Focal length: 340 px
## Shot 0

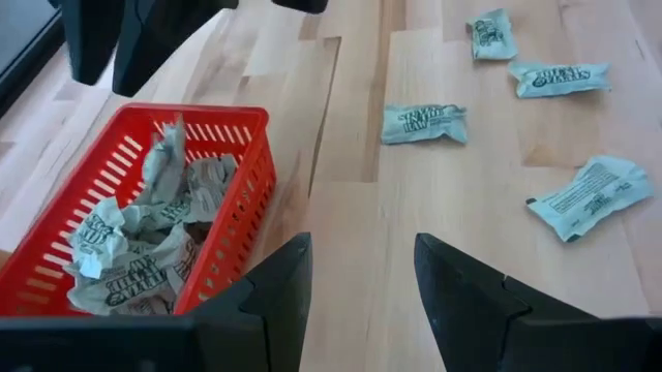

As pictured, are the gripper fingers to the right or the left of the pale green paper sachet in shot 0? left
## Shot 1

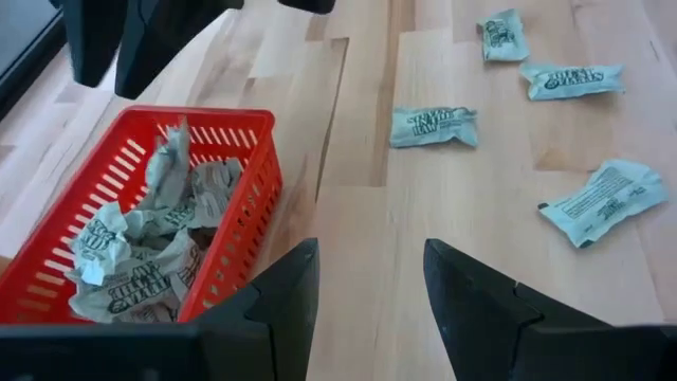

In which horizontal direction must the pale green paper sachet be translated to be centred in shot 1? left
